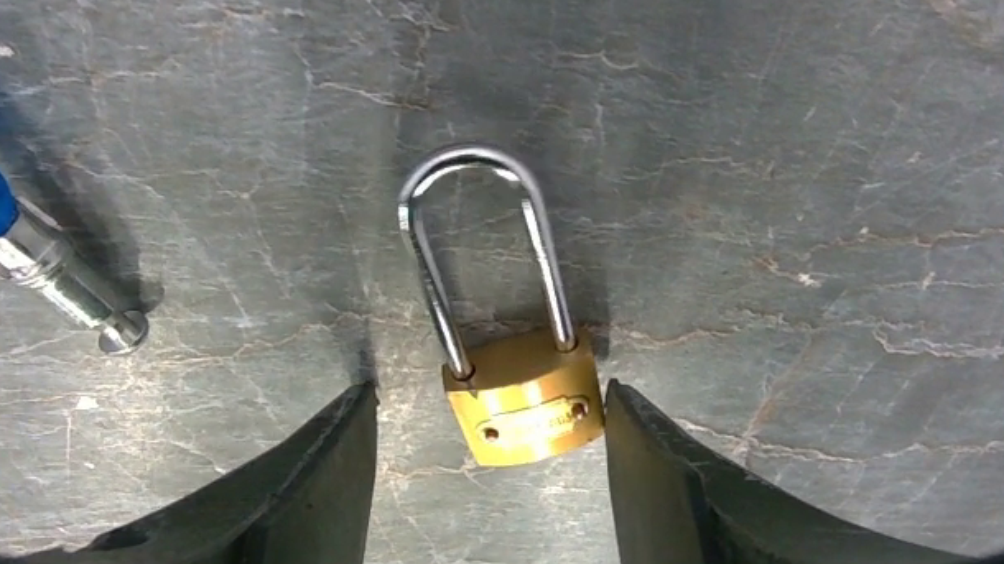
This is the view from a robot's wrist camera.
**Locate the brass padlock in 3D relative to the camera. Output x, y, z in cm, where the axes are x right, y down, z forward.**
(0.5, 1.3, 13.7)

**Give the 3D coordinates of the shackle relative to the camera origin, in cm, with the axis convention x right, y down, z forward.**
(-0.7, -2.6, 11.7)

